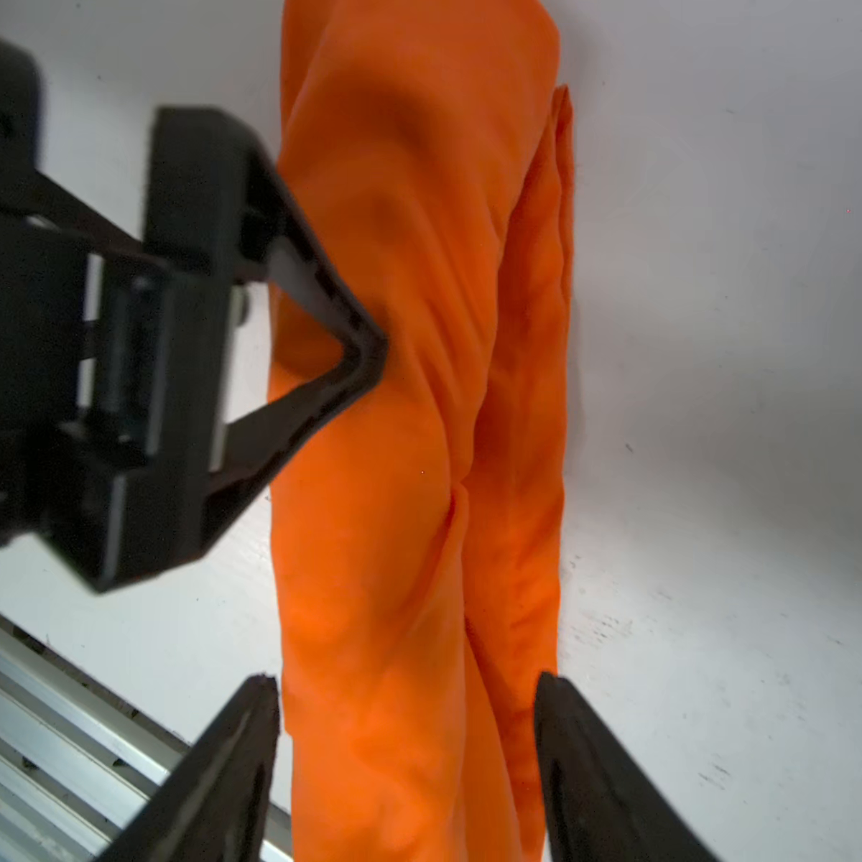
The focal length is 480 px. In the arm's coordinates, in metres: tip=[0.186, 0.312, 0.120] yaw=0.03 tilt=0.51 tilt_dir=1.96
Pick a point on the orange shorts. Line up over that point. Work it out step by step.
Orange shorts: pixel (399, 522)
Where the gripper would land: (423, 628)
Gap right in the image ~ -0.005 m
Gap up in the image ~ 0.027 m
Image right, in the arm's axes = (cos(yaw), sin(yaw)) = (cos(0.03), sin(0.03)) = (1.000, 0.030)
Image up, in the arm's axes = (-sin(yaw), cos(yaw)) = (-0.030, 1.000)
Move = gap right * image right + gap up * image up = -0.005 * (1.000, 0.030) + 0.027 * (-0.030, 1.000) = (-0.006, 0.027) m
Goal = tip + move = (0.186, 0.312) + (-0.006, 0.027) = (0.180, 0.339) m
Distance to move = sqrt((-0.006)**2 + 0.027**2) = 0.028 m
Lined up before the move (within 0.02 m)? 0.028 >= 0.02, so no
